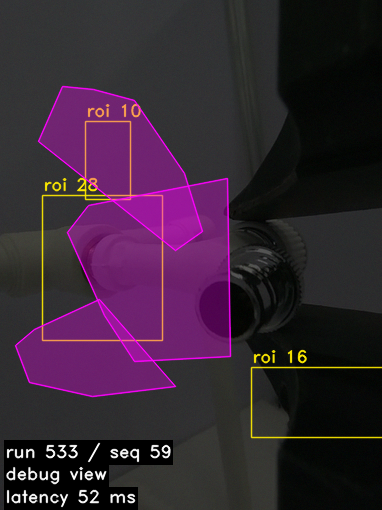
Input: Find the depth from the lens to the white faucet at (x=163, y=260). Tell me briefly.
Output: 127 mm from the camera.
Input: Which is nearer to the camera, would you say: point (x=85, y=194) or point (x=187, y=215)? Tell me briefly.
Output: Point (x=85, y=194), I think.
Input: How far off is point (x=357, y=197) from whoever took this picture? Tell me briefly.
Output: About 77 mm from the camera.
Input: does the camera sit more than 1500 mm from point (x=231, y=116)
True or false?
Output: False.
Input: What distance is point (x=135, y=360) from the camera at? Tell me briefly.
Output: Approximately 527 mm.
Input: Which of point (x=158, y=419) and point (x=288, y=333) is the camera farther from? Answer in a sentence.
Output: Point (x=158, y=419) is the more distant one.
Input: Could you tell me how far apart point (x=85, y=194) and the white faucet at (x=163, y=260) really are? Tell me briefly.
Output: Best guess: 400 mm.
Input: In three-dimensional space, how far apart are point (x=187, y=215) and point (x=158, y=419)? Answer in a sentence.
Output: I'd say 367 mm.
